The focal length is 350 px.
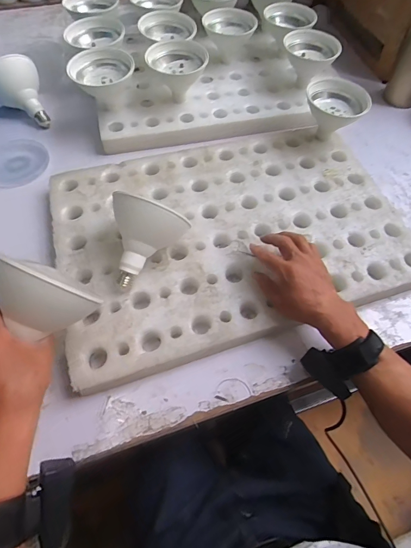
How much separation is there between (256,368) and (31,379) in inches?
10.92

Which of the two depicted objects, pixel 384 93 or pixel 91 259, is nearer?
pixel 91 259

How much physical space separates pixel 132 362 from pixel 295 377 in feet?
0.728

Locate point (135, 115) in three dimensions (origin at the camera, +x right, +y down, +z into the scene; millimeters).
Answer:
(-141, -322, 704)

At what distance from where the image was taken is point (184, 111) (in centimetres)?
71.1

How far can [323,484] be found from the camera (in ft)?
1.729

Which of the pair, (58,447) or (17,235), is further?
(17,235)

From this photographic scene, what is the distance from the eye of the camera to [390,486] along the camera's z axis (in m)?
1.147

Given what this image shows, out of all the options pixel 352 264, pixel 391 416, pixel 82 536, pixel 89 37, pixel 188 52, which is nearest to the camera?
pixel 391 416

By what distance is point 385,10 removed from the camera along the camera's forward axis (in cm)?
78.9

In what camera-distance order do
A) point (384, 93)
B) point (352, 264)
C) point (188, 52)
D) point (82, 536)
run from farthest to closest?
point (82, 536) → point (384, 93) → point (188, 52) → point (352, 264)

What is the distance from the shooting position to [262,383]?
48.5 centimetres

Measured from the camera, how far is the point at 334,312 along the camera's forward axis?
0.442 metres

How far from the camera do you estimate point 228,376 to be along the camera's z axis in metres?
0.490

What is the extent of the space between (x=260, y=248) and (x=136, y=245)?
6.89 inches

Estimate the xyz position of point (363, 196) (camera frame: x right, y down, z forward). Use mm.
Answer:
(292, -144, 620)

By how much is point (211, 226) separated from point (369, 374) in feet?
1.030

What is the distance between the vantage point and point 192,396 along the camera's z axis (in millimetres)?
477

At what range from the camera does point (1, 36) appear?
0.944m

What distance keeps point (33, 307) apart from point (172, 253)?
0.251 metres

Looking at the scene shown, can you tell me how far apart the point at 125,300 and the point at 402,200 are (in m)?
0.558

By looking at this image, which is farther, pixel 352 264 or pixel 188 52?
pixel 188 52

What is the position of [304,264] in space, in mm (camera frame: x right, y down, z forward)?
(131, -13, 457)
